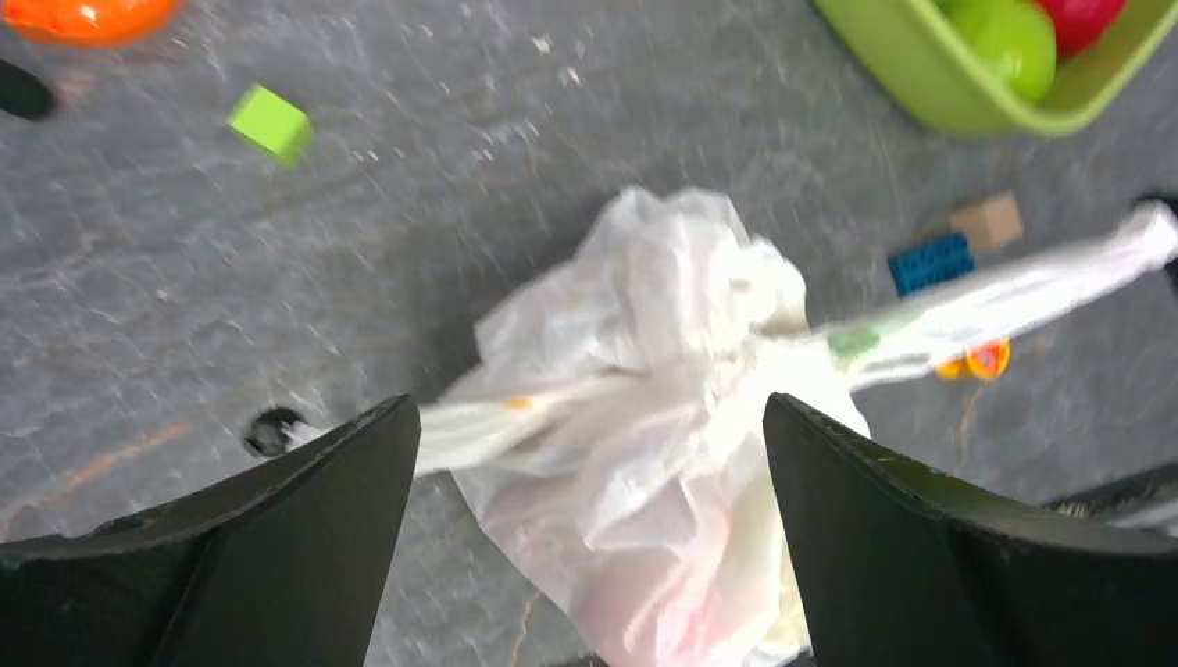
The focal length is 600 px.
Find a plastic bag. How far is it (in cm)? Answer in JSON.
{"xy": [595, 438], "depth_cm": 24.5}
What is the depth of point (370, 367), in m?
0.31
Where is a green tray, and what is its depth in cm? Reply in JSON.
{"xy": [898, 34], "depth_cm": 35.9}
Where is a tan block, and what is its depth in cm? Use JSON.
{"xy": [988, 221], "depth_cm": 40.5}
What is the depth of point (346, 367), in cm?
30.9
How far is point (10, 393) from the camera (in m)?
0.27
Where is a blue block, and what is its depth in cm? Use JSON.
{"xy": [938, 260], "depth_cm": 41.6}
